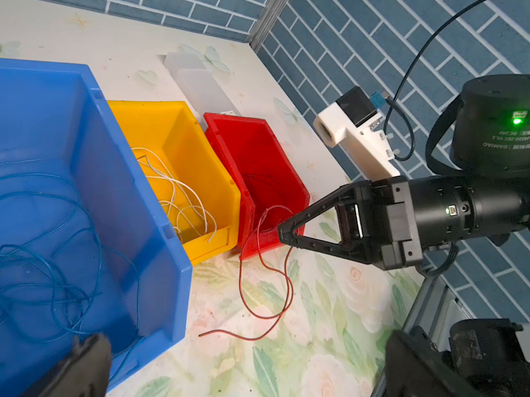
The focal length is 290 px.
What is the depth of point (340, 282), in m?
0.452
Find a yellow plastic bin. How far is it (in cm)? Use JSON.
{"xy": [159, 126], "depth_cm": 36.5}
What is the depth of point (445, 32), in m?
0.549
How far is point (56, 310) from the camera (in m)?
0.241
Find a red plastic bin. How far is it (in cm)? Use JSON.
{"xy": [242, 138], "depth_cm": 45.2}
